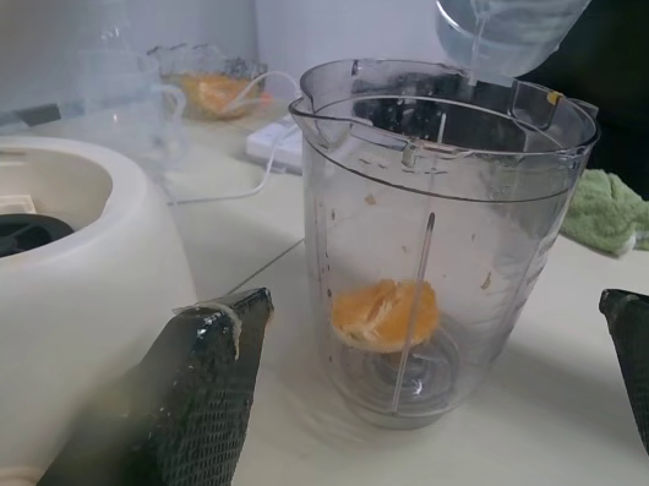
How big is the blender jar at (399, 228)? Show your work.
Real size ≈ 18.2 cm
Endpoints: (335, 385), (464, 72)
Apparent size = √((464 - 335)² + (385 - 72)²) = 339 px
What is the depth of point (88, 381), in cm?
14.9
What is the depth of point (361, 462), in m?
0.25
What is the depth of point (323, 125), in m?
0.17
